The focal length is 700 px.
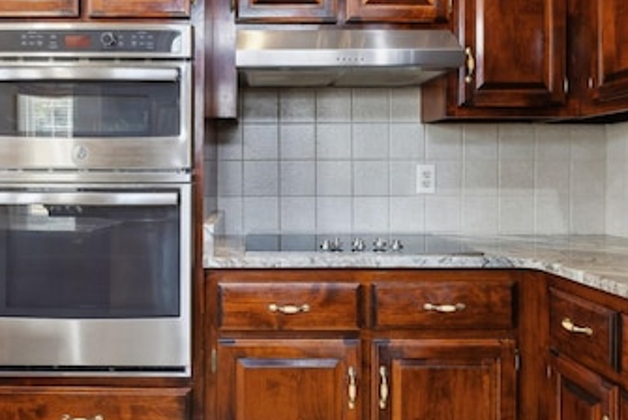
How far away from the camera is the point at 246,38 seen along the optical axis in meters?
2.31

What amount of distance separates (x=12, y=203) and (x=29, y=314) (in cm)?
34

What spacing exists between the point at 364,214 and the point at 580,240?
82cm

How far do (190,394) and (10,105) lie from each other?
1016mm

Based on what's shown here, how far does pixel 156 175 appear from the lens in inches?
80.9

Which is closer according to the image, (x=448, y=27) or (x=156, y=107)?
(x=156, y=107)

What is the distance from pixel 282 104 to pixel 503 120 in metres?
0.86

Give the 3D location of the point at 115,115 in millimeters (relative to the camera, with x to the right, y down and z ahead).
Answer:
(-593, -282, 2044)

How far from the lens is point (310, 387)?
2.15 metres

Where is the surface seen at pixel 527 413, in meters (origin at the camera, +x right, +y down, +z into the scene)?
(0.64, 0.61, 2.20)

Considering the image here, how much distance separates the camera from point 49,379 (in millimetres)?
2075

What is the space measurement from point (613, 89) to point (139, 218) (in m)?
1.54

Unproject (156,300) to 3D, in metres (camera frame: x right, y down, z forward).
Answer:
(-0.47, 0.27, 2.08)

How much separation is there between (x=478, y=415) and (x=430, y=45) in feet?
3.93

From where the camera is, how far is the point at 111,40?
2.03 meters

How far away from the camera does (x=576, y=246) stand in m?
2.58

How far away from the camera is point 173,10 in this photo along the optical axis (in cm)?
207

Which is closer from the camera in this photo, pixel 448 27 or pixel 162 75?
pixel 162 75

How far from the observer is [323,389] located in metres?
2.15

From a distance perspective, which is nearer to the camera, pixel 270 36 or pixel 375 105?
pixel 270 36

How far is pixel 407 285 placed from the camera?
2.17m
